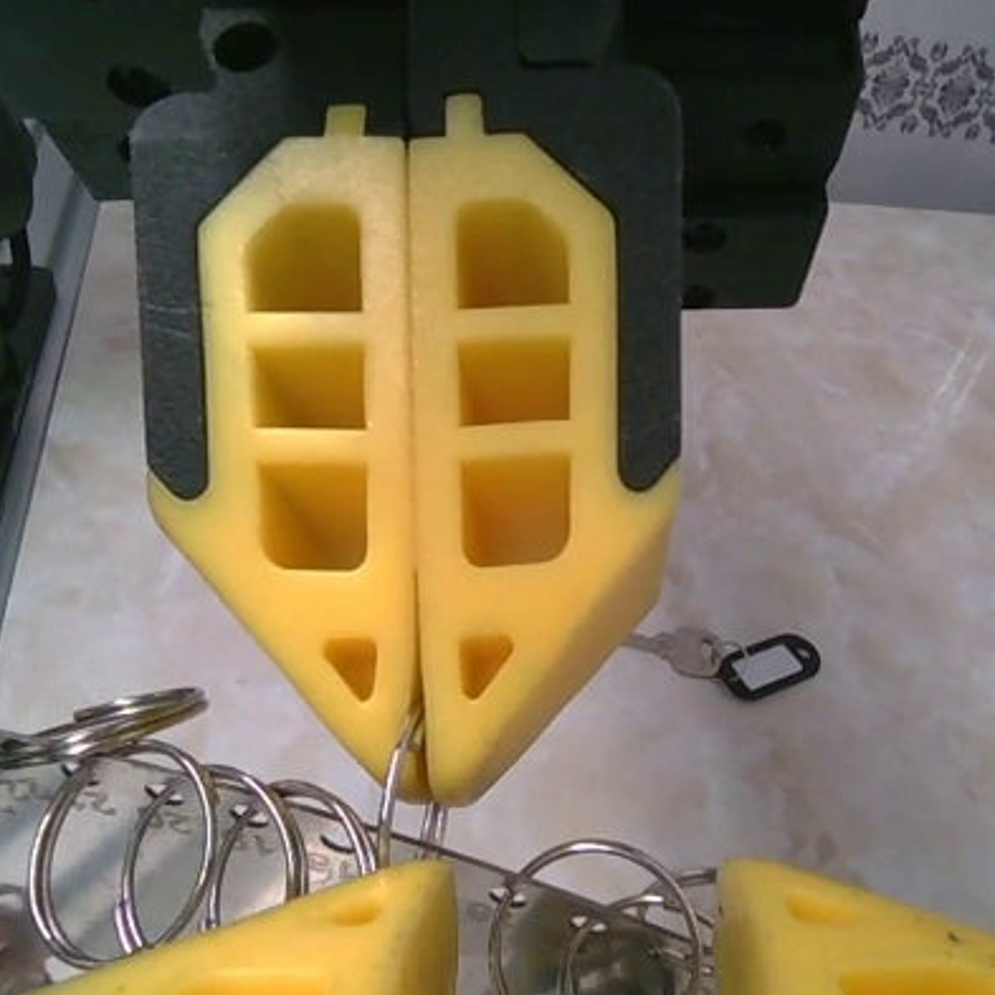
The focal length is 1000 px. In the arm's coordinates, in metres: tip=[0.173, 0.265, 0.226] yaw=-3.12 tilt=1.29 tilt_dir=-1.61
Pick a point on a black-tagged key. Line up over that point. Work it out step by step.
Black-tagged key: at (778, 662)
Spot straight below the gripper: below the image
Error right in the image ≈ 0.121 m
Error up in the image ≈ 0.218 m
Image right, in the arm's axes = (cos(yaw), sin(yaw)) = (cos(-3.12), sin(-3.12)) = (-1.000, -0.022)
Image up, in the arm's axes = (-sin(yaw), cos(yaw)) = (0.022, -1.000)
Move = error right × image right + error up × image up = 0.121 × (-1.000, -0.022) + 0.218 × (0.022, -1.000) = (-0.116, -0.221) m
Goal = tip + move = (0.173, 0.265) + (-0.116, -0.221) = (0.057, 0.044) m
Distance to move = √((-0.116)² + (-0.221)²) = 0.250 m
Lined up before moving (within 0.02 m)? 0.250 ≥ 0.02, so no
